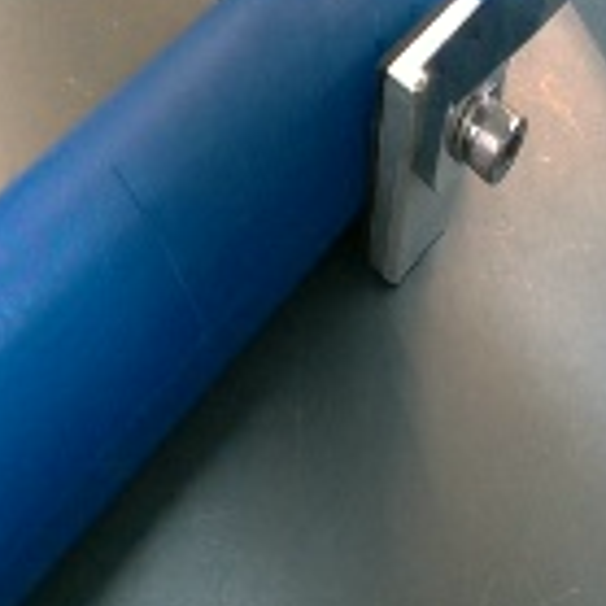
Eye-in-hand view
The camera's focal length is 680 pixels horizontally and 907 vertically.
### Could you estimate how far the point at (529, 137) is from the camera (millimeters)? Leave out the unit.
155

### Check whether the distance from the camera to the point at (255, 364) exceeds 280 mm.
no

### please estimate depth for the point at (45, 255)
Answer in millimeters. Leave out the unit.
109

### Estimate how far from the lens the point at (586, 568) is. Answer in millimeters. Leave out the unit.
115

